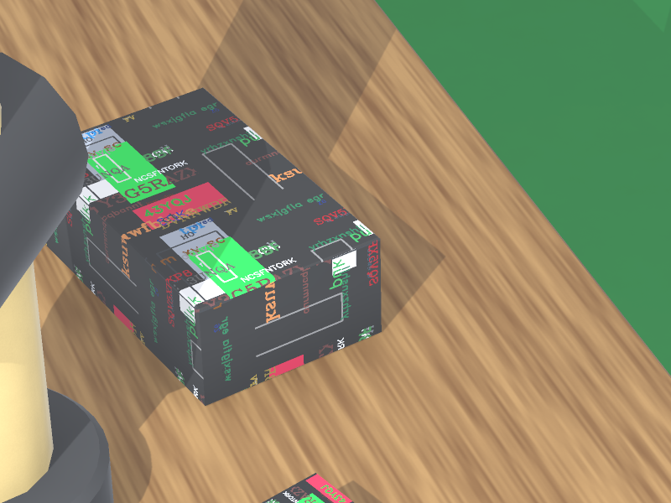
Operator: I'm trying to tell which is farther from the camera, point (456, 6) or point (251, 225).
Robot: point (456, 6)
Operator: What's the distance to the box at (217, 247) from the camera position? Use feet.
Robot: 4.1
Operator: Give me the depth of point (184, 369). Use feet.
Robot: 4.1
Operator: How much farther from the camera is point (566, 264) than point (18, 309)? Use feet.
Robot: 0.8
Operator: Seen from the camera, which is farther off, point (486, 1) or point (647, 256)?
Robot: point (486, 1)
